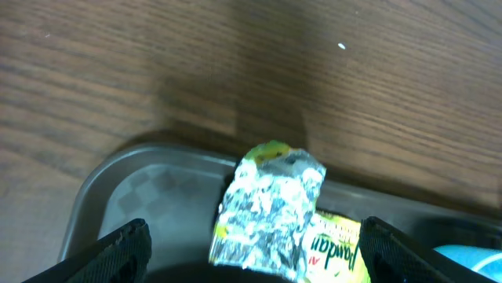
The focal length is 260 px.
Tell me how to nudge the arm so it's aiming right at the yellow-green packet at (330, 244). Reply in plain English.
Needs 5.6 cm to the right and 7.2 cm down to point at the yellow-green packet at (330, 244).
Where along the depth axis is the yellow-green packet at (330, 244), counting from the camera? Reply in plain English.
The camera is 18.0 cm from the yellow-green packet at (330, 244).
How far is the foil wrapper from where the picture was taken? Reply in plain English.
It's roughly 15.4 cm from the lens.
